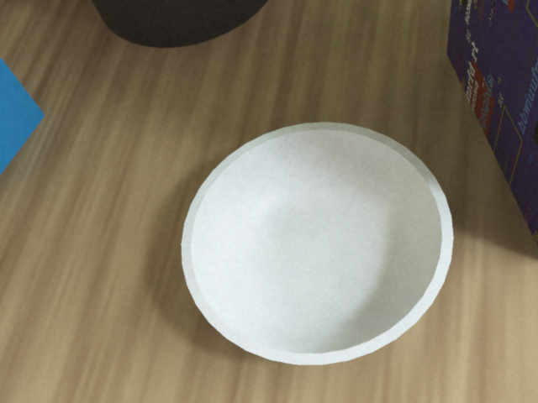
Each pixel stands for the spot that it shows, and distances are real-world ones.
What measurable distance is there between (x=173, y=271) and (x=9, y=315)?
0.058 metres

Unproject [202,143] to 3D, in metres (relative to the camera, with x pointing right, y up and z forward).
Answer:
(-0.025, 0.022, 0.237)

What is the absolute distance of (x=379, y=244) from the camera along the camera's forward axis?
19.9cm

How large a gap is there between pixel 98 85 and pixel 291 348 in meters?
0.149

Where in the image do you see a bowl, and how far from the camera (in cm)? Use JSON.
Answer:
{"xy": [317, 243], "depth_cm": 20.3}

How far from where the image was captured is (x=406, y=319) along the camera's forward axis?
16.6cm

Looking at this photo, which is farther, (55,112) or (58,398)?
(55,112)

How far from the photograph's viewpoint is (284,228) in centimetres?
20.8

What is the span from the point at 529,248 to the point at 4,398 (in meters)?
0.171

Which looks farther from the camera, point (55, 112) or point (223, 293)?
point (55, 112)

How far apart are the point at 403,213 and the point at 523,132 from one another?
4.2 centimetres

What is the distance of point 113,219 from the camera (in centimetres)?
22.7

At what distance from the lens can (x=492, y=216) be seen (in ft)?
0.661

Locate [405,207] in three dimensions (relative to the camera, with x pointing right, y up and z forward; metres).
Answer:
(0.043, -0.002, 0.196)

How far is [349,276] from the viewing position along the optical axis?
0.195 metres

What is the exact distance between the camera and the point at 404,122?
22.6 centimetres

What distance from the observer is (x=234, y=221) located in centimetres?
20.5

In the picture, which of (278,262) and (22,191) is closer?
(278,262)
